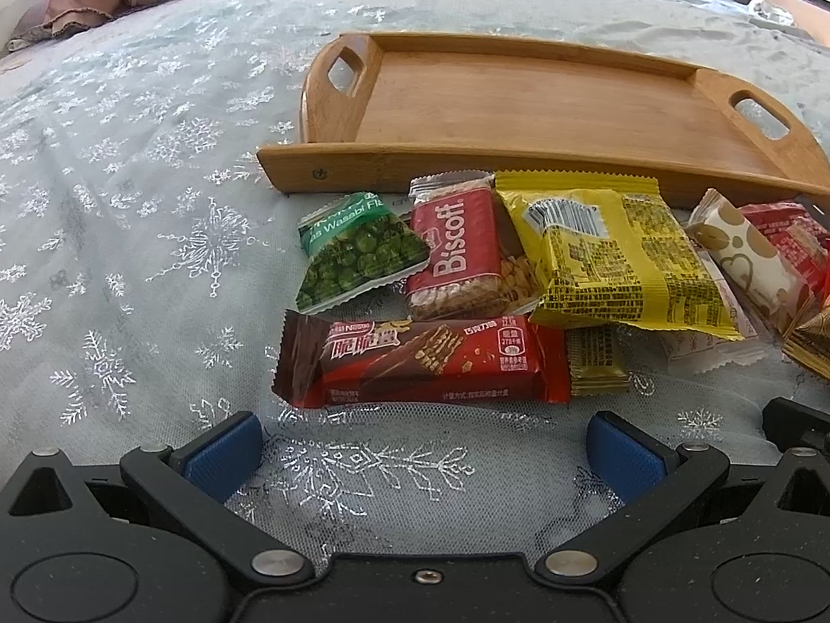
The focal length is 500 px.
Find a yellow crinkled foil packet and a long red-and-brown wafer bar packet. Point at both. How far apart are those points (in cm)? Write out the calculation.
Yellow crinkled foil packet: at (610, 254), depth ≈ 16.3 cm
Long red-and-brown wafer bar packet: at (506, 356), depth ≈ 14.8 cm
Difference across the image ≈ 5.1 cm
Depth difference = 16.3 − 14.8 = 1.5 cm
Total distance = √(difference across the image² + depth difference²) = √(5.1² + 1.5²) = 5.3 cm
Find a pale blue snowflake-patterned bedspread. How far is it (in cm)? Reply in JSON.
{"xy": [101, 260], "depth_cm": 20.1}
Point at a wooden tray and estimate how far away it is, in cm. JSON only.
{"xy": [424, 102], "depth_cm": 32.3}
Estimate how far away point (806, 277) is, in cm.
18.4
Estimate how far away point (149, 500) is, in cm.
7.3
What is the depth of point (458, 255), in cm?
17.7
